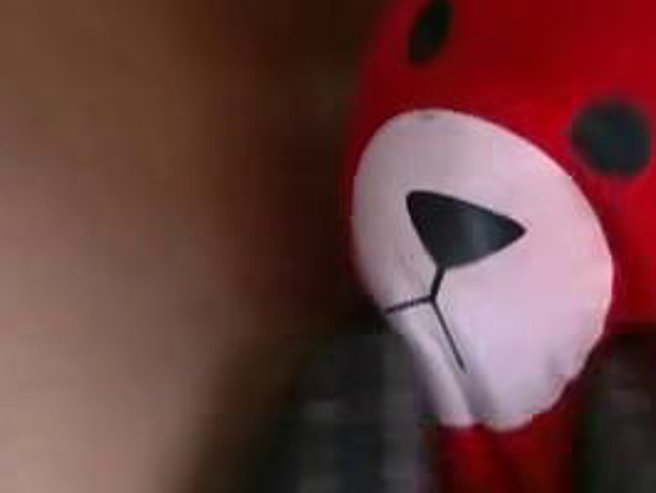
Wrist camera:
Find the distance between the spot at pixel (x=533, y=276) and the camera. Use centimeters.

7.6 cm

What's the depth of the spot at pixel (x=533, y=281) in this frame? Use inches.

3.0 in

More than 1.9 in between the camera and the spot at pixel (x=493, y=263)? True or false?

True

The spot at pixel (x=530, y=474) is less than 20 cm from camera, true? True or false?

True

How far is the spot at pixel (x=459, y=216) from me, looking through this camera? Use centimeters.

7.4 cm

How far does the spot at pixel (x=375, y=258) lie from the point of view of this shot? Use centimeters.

7.9 cm

